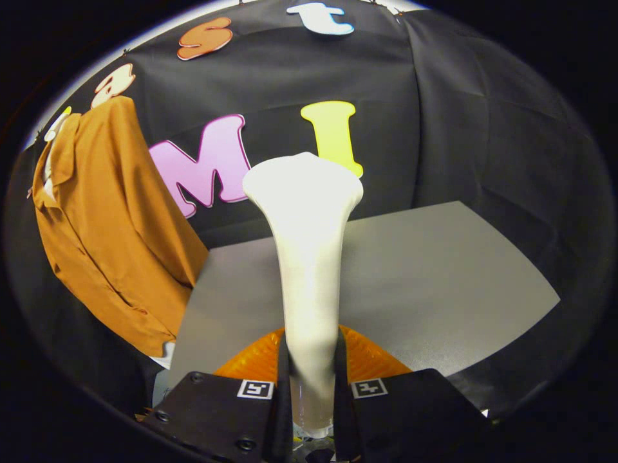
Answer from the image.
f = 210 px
- what's the real distance the white garment steamer at <309, 258> to the spot at pixel <427, 305>
Report lengths in inches. Reply in plain English.
- From the white garment steamer at <309, 258> to the spot at pixel <427, 305> it is 7.4 inches.
- I want to know how far the white garment steamer at <309, 258> is from the camera. Report lengths in inches. Reply in plain English.
- In camera coordinates, the white garment steamer at <309, 258> has a depth of 4.3 inches.
- Estimate the distance from the camera to the spot at pixel <176, 189>. Report lengths in inches. Reply in plain English.
- The photo places the spot at pixel <176, 189> at a depth of 25.4 inches.
- Where along the depth axis is the spot at pixel <427, 305>, counting from the camera? Report lengths in inches. Reply in plain English.
- The spot at pixel <427, 305> has a depth from the camera of 8.0 inches.
- Range to the spot at pixel <248, 315>? Report lengths in inches. Reply in plain English.
- From the viewpoint of this photo, the spot at pixel <248, 315> is 9.6 inches away.
- Please report the distance between the lens and the spot at pixel <257, 121>. Report lengths in inches. Reply in plain English.
- From where the picture was taken, the spot at pixel <257, 121> is about 22.6 inches away.
- What's the range from the camera to the spot at pixel <266, 366>? Report lengths in inches. Reply in plain English.
- The spot at pixel <266, 366> appears at a camera distance of 3.2 inches.
